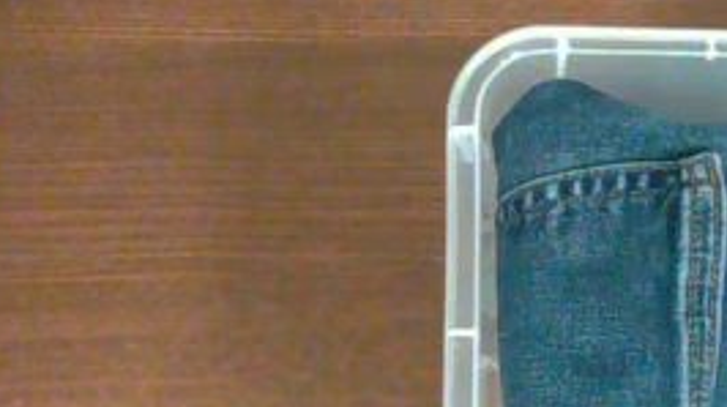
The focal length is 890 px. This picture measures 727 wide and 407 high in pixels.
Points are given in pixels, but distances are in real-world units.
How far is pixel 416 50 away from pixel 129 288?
16.4cm

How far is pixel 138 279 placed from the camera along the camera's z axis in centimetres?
41.0

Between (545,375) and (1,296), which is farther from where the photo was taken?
(1,296)

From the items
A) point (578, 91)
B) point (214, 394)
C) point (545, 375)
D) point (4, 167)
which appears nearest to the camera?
point (545, 375)

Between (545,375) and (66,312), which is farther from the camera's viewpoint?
(66,312)

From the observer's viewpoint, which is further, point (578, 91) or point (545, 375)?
point (578, 91)

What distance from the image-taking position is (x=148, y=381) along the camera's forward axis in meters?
0.397

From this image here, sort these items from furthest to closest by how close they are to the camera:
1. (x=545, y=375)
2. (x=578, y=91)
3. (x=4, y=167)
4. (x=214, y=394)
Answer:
(x=4, y=167), (x=214, y=394), (x=578, y=91), (x=545, y=375)

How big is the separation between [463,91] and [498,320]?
0.068 m

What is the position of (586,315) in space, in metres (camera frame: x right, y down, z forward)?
(0.058, 0.029, 0.224)

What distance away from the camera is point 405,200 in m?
0.398

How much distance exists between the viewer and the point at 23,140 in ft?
1.433

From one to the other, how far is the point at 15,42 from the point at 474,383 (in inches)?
12.01

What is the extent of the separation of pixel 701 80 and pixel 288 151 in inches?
8.07

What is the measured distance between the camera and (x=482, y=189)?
25.6cm

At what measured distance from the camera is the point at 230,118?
42.2 cm

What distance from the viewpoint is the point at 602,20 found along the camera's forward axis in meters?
0.403

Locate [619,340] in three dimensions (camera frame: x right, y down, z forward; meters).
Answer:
(0.066, 0.035, 0.222)

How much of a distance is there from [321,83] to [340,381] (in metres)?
0.134

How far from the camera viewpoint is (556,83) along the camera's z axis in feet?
0.833

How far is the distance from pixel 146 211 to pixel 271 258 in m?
0.060

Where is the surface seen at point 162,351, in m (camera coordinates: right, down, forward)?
(-0.084, 0.064, 0.400)

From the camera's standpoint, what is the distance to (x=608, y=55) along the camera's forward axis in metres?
0.252
